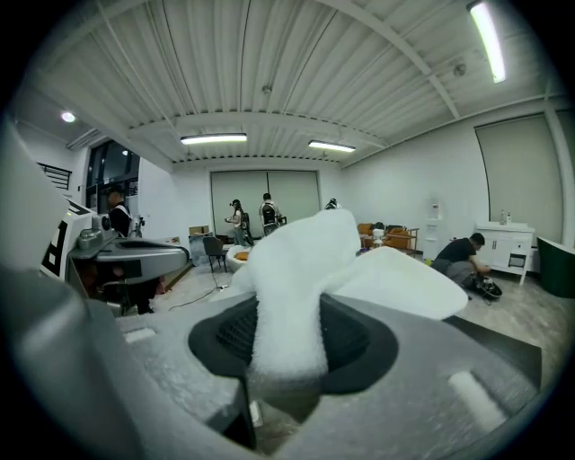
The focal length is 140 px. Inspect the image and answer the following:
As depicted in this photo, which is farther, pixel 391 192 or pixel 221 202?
pixel 221 202

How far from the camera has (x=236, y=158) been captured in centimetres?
369.6

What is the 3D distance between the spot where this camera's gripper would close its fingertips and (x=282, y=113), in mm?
2793

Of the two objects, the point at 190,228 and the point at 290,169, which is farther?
the point at 290,169

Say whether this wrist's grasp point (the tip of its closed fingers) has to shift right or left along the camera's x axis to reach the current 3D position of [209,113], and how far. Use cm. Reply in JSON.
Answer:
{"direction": "left", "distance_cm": 133.9}

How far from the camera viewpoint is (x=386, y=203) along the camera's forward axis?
325.9 cm

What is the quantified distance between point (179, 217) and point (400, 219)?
6.037m

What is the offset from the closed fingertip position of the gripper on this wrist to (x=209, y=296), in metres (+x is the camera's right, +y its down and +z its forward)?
(-1.234, 1.018, 1.665)

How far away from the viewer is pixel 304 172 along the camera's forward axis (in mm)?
4575

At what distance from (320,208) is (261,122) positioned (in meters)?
3.363

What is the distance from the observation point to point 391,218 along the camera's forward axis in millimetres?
3177

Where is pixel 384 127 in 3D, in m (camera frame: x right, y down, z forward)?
(2.067, -2.201, 2.283)

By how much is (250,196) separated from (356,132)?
3.371 metres

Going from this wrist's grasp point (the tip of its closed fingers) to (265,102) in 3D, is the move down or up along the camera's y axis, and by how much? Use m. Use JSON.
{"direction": "up", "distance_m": 2.017}

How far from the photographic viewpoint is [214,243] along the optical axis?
251.8cm

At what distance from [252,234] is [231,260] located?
1.686m

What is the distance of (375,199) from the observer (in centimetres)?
359.3

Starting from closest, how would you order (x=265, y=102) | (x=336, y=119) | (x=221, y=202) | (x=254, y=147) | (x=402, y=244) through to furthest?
(x=265, y=102) → (x=336, y=119) → (x=402, y=244) → (x=254, y=147) → (x=221, y=202)

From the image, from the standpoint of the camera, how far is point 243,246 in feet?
10.866

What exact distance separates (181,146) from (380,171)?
515.1 cm

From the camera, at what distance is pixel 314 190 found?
15.456ft

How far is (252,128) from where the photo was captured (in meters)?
2.390

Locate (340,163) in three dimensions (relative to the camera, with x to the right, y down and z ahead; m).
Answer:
(1.858, -2.314, 4.662)

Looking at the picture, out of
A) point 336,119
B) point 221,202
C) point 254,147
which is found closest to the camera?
point 336,119

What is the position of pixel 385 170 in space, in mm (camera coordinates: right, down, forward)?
(2576, -1518, 3123)

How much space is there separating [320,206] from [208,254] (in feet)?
12.239

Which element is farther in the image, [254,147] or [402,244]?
[254,147]
